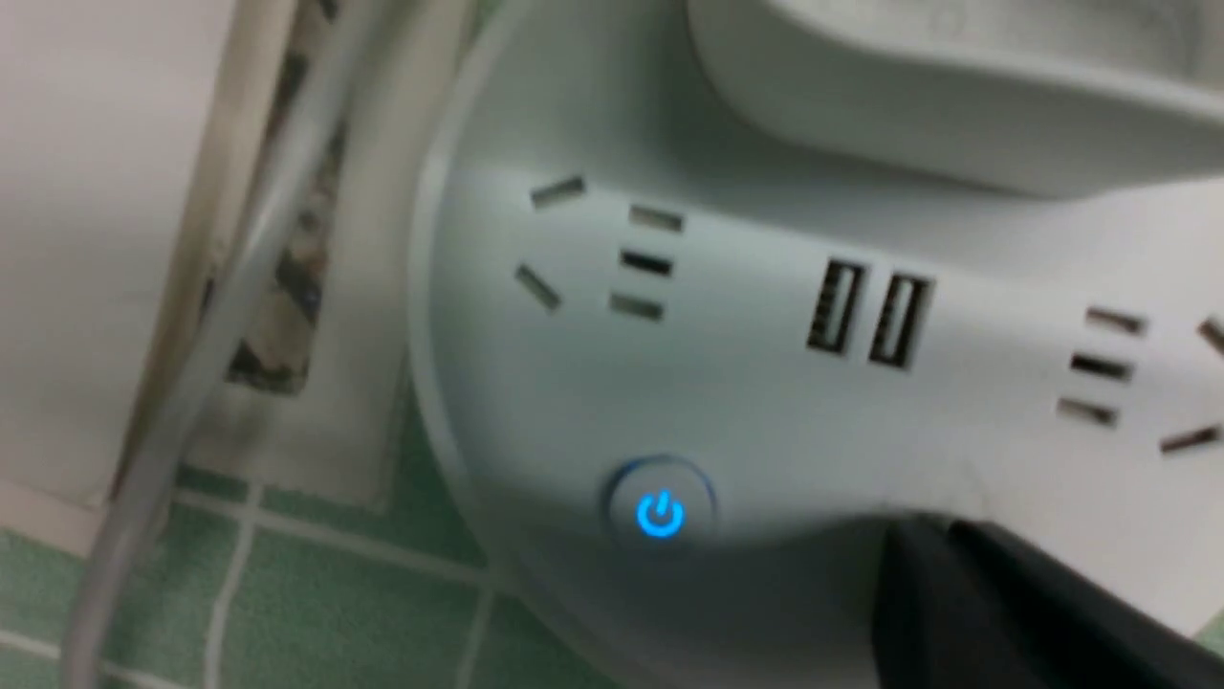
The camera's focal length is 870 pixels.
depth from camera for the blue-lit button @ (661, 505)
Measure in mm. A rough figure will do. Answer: 125
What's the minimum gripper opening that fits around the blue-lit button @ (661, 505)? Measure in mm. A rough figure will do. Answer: 15
